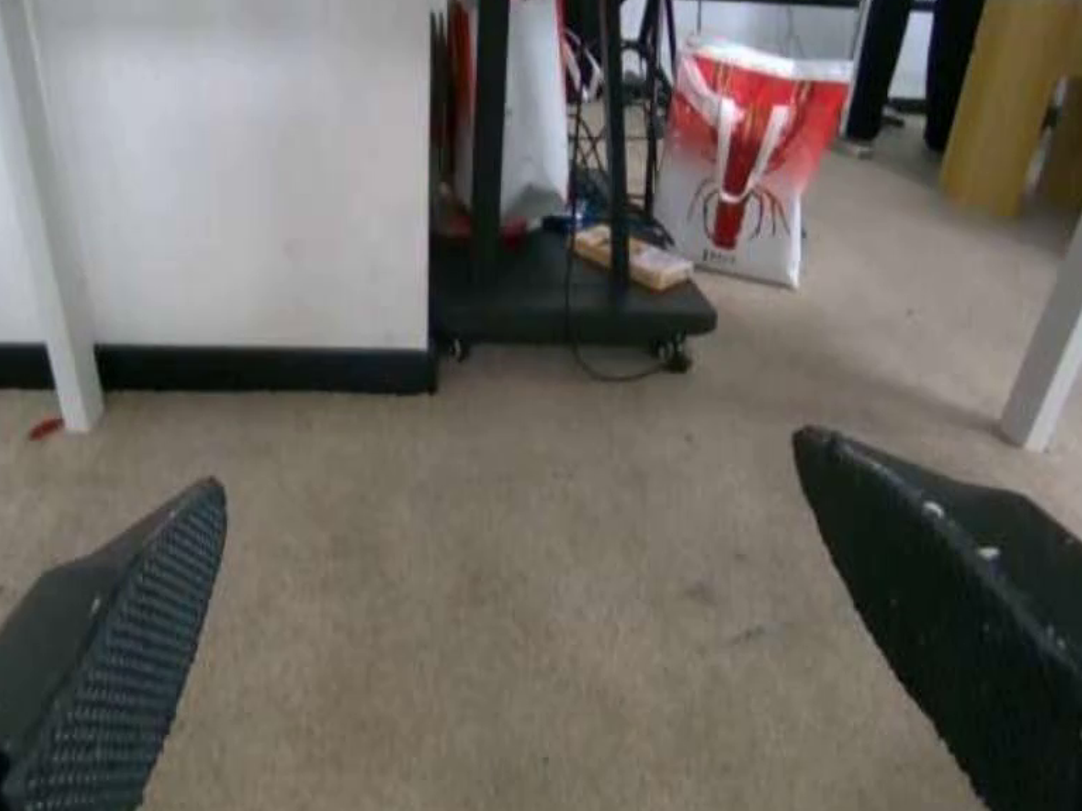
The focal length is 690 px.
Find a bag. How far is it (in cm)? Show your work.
Location: (755, 116)
Edges: (664, 146), (813, 173)
Span in pixels = sqrt((813 - 664)^2 + (173 - 146)^2) = 151 px
Physical span: about 25.9 cm
Distance from the camera = focal length * physical span / span in pixels = 690 * 25.9 / 151 = 118.4 cm
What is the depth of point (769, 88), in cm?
120.6
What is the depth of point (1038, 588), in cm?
7.2
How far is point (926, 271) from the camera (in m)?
1.401
